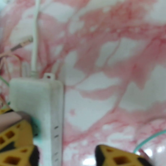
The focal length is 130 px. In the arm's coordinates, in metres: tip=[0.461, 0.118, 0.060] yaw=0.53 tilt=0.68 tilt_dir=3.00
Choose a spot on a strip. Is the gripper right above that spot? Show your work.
Strip: at (37, 97)
Going straight down, the gripper lands at: (95, 129)
Error right in the image ≈ -0.058 m
Error up in the image ≈ 0.038 m
Image right, in the arm's axes = (cos(yaw), sin(yaw)) = (cos(0.53), sin(0.53)) = (0.863, 0.506)
Image up, in the arm's axes = (-sin(yaw), cos(yaw)) = (-0.506, 0.863)
Move = error right × image right + error up × image up = -0.058 × (0.863, 0.506) + 0.038 × (-0.506, 0.863) = (-0.069, 0.003) m
New position = tip + move = (0.461, 0.118) + (-0.069, 0.003) = (0.392, 0.121) m
Length of the move = √((-0.069)² + 0.003²) = 0.069 m
Lined up (within 0.02 m)? 0.069 ≥ 0.02, so no
